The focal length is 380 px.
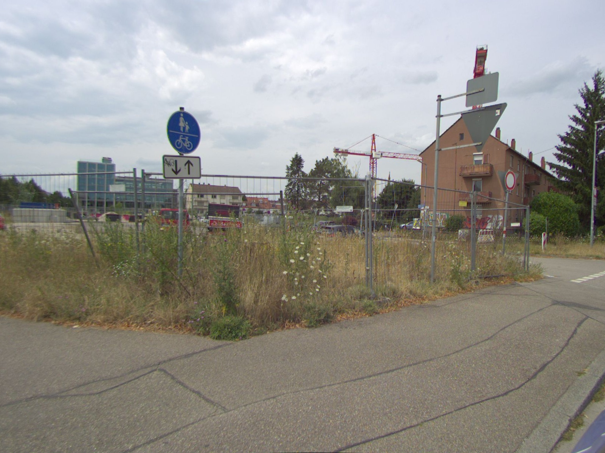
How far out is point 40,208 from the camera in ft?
157

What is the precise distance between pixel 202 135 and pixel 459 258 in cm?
539

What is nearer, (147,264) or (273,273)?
(147,264)

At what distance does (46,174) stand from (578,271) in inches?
606

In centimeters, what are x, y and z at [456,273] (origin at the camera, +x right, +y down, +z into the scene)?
(311, 90, 745)

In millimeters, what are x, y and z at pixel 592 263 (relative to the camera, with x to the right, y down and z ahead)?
(12512, 1534, 15762)

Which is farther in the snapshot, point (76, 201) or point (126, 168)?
point (76, 201)

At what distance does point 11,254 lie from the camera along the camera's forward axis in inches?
255

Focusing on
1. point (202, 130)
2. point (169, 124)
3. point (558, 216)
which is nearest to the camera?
point (169, 124)

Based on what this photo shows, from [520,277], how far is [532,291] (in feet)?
5.44

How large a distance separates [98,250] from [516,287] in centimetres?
800

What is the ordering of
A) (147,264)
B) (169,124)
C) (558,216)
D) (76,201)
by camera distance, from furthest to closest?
(558,216) → (76,201) → (169,124) → (147,264)

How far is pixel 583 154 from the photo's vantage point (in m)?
40.5

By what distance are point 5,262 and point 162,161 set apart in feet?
11.1

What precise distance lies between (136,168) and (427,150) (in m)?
43.0

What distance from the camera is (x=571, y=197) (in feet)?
127

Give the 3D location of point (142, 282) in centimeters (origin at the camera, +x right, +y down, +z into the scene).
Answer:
(-230, 78, 553)

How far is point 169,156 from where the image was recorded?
535cm

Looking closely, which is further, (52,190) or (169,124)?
(52,190)

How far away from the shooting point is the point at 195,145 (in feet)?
19.3

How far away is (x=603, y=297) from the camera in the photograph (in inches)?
293

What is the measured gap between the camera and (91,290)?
5.56 meters

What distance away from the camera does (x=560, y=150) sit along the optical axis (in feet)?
138
